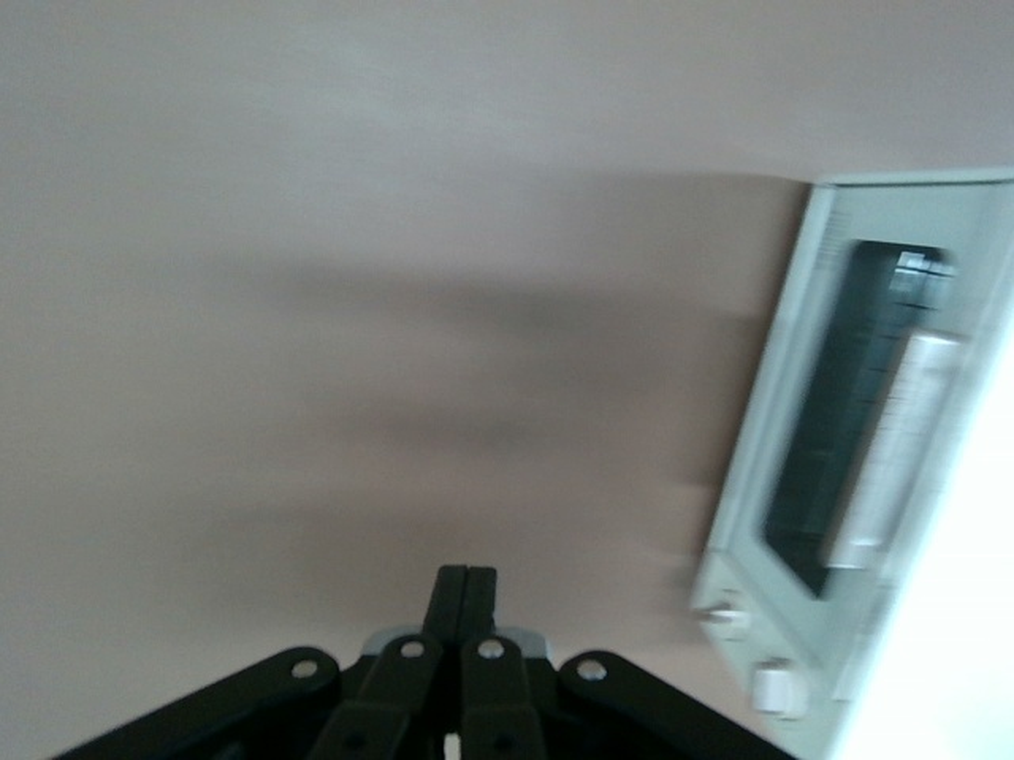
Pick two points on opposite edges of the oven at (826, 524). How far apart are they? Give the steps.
Physical span ≈ 35.4 cm
Edges: (766, 724), (934, 174)
Span in pixels = √((934 − 766)² + (724 − 174)²) = 575 px
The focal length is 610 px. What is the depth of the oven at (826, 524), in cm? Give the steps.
Distance from the camera = focal length × physical span ÷ span in pixels = 610 × 35.4 ÷ 575 = 37.6 cm
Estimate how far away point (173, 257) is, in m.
0.41
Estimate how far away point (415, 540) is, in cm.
50.0
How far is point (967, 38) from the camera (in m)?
0.45
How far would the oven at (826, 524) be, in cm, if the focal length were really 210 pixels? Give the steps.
Distance from the camera = focal length × physical span ÷ span in pixels = 210 × 35.4 ÷ 575 = 12.9 cm
